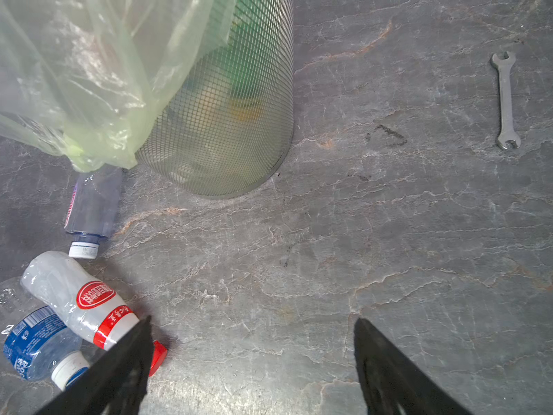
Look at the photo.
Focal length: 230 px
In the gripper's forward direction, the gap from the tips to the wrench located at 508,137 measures 21.1 centimetres.
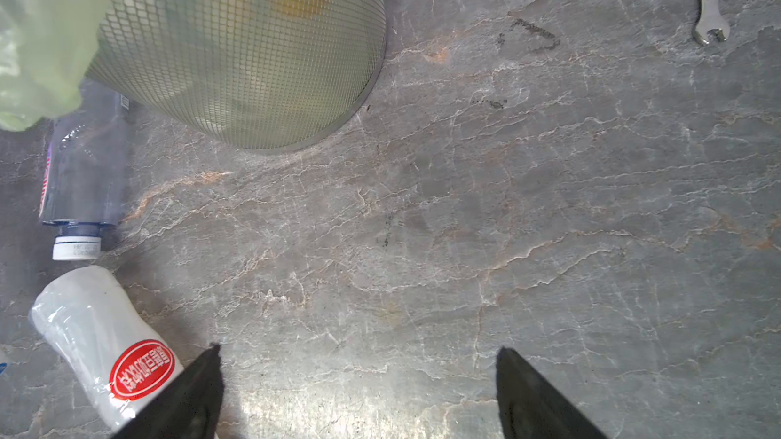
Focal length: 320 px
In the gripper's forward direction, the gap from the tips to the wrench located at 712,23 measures 20.6 centimetres.
